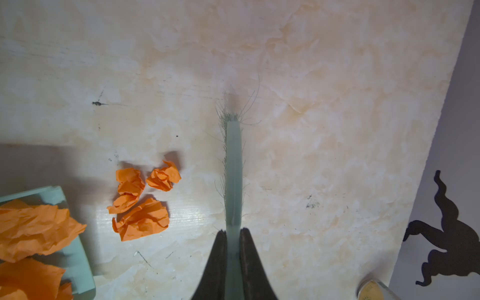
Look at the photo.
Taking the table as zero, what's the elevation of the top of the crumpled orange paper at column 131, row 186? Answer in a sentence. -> Measured up from the table, the highest point of the crumpled orange paper at column 131, row 186 is at 0.7 in.
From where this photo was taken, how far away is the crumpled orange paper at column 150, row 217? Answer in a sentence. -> The distance from the camera to the crumpled orange paper at column 150, row 217 is 8.2 in.
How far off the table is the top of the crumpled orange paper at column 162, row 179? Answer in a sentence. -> Measured up from the table, the highest point of the crumpled orange paper at column 162, row 179 is at 0.7 in.
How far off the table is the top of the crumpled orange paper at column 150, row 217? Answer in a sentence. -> Measured up from the table, the highest point of the crumpled orange paper at column 150, row 217 is at 0.9 in.
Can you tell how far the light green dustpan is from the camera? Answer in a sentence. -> Seen from the camera, the light green dustpan lies at a depth of 7.8 in.
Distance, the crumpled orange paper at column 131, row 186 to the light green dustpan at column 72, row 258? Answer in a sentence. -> The Euclidean distance from the crumpled orange paper at column 131, row 186 to the light green dustpan at column 72, row 258 measures 4.4 in.
